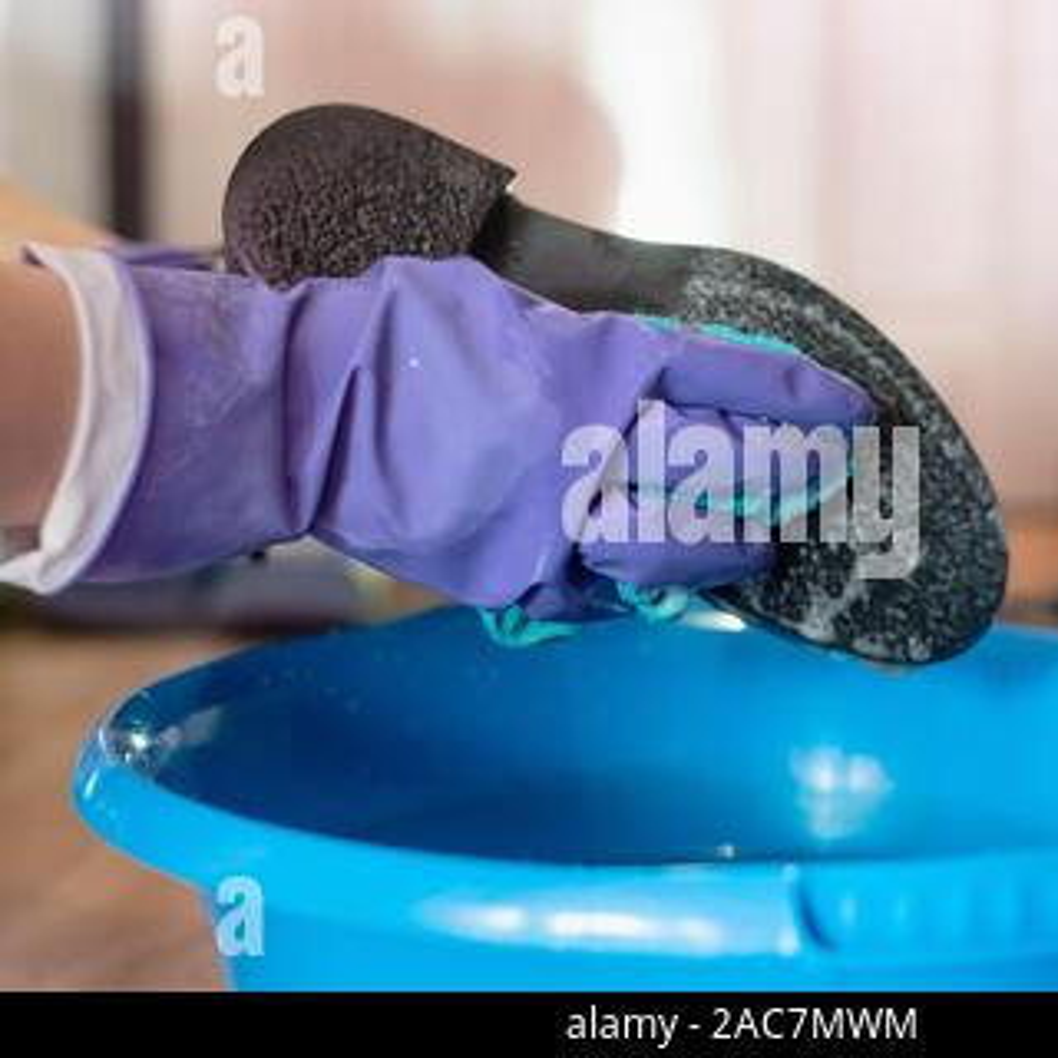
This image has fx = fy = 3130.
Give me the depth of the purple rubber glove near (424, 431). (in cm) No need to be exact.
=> approx. 87 centimetres
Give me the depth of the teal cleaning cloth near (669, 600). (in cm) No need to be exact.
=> approx. 96 centimetres
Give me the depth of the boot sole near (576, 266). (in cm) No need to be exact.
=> approx. 99 centimetres
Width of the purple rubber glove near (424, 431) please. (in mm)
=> approx. 89 millimetres
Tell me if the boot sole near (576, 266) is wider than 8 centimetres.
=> yes
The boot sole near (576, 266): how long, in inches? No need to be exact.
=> approx. 11 inches
